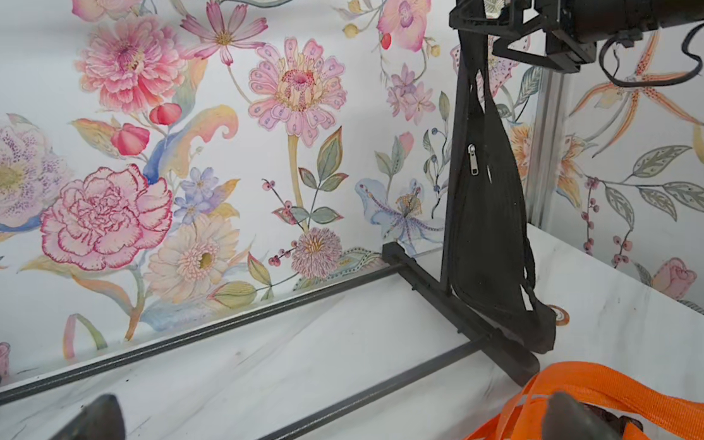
Quick check: how far is the spot at pixel (146, 352) from the spot at pixel (78, 286) in metres? Digits only. 0.123
Quick check: how far is the spot at pixel (441, 200) from the spot at pixel (364, 148) in metres? Digits only. 0.199
Quick check: how far is the spot at pixel (5, 314) from the spot at pixel (246, 250) in metres? Digits only. 0.304
Which object, the spot at pixel (364, 148) or the spot at pixel (146, 352), has more distance to the camera? spot at pixel (364, 148)
Is the spot at pixel (96, 169) or is the spot at pixel (441, 200) the farther one from the camera? spot at pixel (441, 200)
Quick one: depth of the spot at pixel (78, 286) in metres? Digits only. 0.549
How far away does the spot at pixel (5, 314) sit from the point where this was shot in metres? Digits only. 0.521
Say the depth of the spot at pixel (246, 250). Answer in metres. Digits only. 0.645
